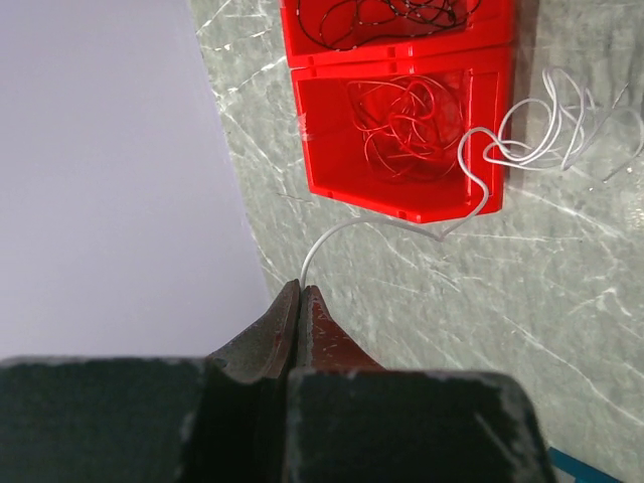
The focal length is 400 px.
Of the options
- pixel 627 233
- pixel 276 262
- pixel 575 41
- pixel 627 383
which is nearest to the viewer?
pixel 575 41

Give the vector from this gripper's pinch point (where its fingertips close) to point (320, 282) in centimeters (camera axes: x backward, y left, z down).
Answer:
(-48.4, -0.6, 4.3)

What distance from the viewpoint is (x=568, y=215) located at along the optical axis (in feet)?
0.980

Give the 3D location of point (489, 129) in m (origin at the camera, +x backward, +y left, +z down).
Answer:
(-0.281, -0.121, -0.082)

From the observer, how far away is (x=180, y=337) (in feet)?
2.398

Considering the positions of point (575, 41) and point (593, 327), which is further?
point (593, 327)

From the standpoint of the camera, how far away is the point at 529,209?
0.320 m

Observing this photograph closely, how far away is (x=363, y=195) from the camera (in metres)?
0.357

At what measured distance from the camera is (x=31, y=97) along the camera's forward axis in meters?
0.517

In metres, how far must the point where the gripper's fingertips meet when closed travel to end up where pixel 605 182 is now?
0.244

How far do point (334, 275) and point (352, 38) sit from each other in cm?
32.7

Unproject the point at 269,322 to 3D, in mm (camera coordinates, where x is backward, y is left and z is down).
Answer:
(-101, 13, 20)

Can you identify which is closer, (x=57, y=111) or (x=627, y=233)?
(x=627, y=233)

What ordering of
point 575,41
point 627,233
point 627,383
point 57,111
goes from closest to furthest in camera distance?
point 575,41
point 627,233
point 627,383
point 57,111

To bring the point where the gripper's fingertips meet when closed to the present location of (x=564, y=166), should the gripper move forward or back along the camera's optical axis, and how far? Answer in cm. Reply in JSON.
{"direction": "forward", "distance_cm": 13.6}

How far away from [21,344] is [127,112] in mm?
379

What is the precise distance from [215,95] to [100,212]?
0.263m

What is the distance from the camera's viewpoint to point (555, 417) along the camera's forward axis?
1.253 feet

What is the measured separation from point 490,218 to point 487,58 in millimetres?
143

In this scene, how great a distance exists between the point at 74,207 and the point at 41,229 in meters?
0.053

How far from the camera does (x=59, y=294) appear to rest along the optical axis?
592 millimetres

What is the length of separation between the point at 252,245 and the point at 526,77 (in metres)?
0.584

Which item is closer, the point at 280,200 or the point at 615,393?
the point at 615,393

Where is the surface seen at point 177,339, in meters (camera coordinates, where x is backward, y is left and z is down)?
(-0.729, 0.266, 0.177)

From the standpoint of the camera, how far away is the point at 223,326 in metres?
0.784

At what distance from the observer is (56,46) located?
521 millimetres

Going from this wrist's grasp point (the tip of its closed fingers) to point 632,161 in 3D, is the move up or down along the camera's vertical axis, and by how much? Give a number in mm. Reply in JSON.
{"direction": "up", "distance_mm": 72}
